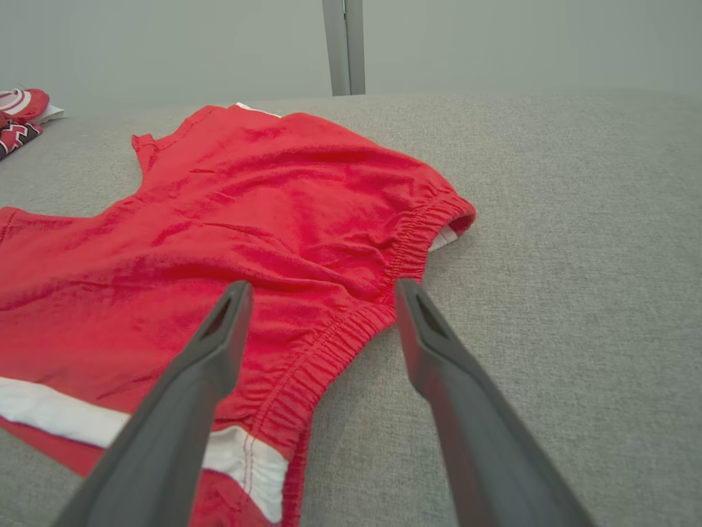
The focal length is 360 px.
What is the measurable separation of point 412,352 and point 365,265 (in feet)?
0.360

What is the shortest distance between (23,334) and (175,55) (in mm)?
700

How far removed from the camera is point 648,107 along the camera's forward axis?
334 millimetres

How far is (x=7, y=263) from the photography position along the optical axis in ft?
0.732

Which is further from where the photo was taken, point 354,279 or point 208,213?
point 208,213

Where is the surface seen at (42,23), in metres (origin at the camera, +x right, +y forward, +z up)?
(-0.631, 0.649, 0.496)

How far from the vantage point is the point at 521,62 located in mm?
661

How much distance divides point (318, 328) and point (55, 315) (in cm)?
15.7

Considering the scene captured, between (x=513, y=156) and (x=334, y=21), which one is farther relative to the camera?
(x=334, y=21)

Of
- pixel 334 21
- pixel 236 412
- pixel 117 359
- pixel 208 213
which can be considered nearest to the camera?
pixel 236 412

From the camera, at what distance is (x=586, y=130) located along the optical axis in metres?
0.302

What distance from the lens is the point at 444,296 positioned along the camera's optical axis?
0.194 metres

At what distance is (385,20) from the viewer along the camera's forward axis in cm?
63.3

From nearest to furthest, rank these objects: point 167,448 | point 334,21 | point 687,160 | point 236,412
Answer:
point 167,448 < point 236,412 < point 687,160 < point 334,21

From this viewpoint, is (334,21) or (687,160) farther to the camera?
(334,21)

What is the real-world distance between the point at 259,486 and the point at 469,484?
0.084 m

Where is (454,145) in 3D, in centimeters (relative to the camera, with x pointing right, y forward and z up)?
(8.1, 29.5, 9.4)

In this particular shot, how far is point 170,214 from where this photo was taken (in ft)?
0.765

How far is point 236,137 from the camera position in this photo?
303 millimetres

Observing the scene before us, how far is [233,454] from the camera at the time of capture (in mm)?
128

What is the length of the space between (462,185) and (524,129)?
103 mm

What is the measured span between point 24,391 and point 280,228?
6.09 inches

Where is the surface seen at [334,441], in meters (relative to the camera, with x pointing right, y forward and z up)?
(-0.007, 0.154, -0.076)
